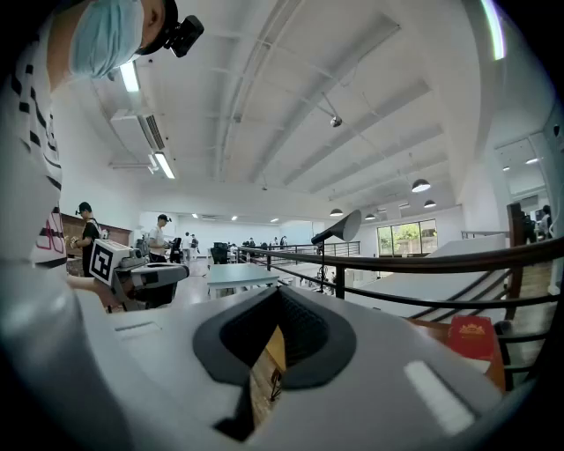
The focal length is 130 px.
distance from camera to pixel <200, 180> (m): 4.90
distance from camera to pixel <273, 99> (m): 2.08
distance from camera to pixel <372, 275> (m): 6.38
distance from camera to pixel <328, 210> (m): 6.44
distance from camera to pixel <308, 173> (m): 5.07
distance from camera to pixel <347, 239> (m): 0.65
